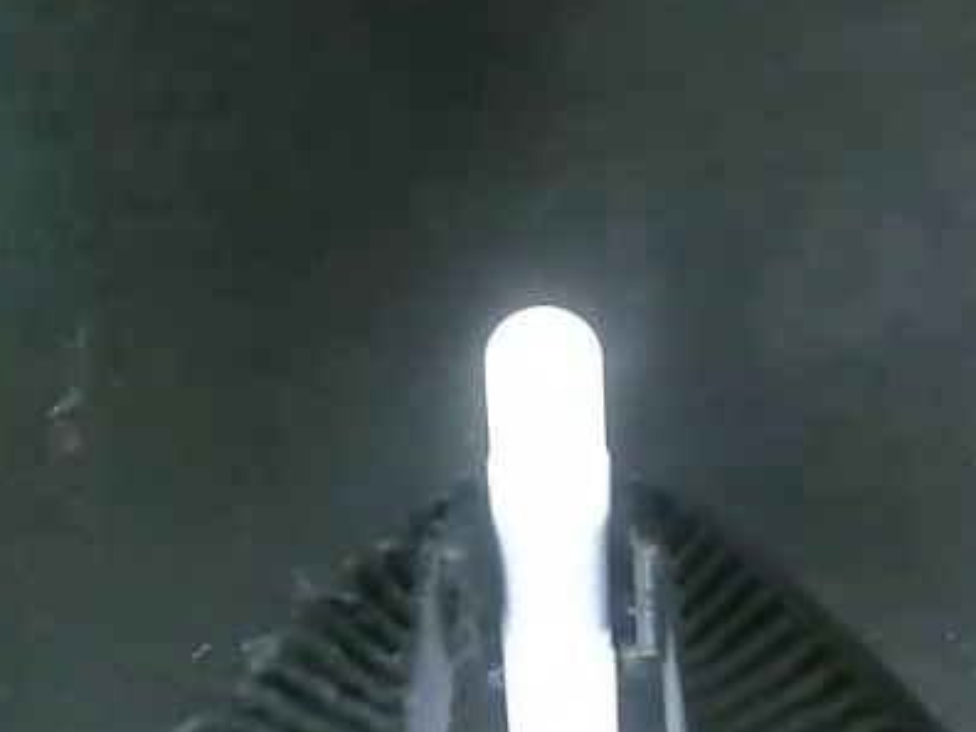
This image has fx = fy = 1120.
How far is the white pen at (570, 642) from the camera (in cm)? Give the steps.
Real size ≈ 1.2 cm
Edge pixels: (505, 647), (610, 639)
Size in the image = sqrt((610 - 505)^2 + (647 - 639)^2) = 105 px
Depth = focal length * real size / size in the image = 1120 * 1.2 / 105 = 12.8 cm
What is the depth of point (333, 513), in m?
0.146
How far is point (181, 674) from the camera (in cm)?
15.7
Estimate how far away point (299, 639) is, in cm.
10.4
